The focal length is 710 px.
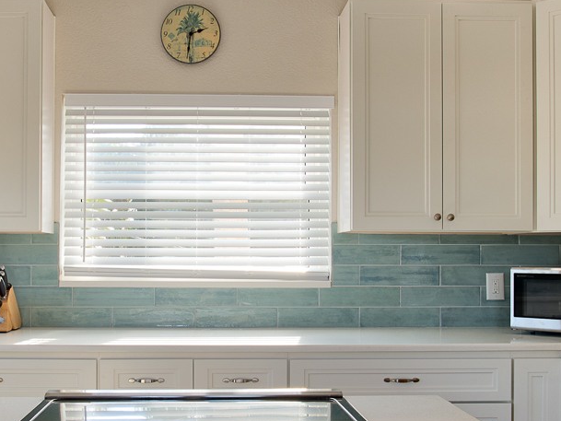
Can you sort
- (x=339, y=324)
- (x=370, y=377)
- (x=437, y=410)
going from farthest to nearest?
(x=339, y=324) > (x=370, y=377) > (x=437, y=410)

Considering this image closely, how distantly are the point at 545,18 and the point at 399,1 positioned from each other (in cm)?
62

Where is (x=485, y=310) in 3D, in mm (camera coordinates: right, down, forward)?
(968, 487, 3498)

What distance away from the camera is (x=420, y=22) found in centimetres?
322

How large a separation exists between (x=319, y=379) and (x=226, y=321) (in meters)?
0.69

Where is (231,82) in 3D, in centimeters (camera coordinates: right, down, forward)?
(-24, -60, 340)

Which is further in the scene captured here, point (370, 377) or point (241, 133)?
point (241, 133)

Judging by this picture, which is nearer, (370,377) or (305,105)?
(370,377)

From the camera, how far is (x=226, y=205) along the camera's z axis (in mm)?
3378

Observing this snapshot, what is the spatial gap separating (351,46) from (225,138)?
0.70 metres

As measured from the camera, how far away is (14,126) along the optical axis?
2955 millimetres

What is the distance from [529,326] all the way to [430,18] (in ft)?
4.56

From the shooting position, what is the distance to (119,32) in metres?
3.35

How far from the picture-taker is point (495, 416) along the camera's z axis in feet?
9.40

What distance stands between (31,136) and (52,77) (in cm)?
41

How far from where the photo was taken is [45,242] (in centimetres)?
325

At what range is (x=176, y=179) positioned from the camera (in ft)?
11.0

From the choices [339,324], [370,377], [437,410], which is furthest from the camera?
[339,324]

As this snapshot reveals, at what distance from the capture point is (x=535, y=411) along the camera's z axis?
9.50 feet

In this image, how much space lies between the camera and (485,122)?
10.6ft

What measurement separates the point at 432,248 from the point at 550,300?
1.93 ft

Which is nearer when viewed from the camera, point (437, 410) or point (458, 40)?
point (437, 410)

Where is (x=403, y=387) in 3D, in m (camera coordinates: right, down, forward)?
(0.48, 0.70, 2.83)
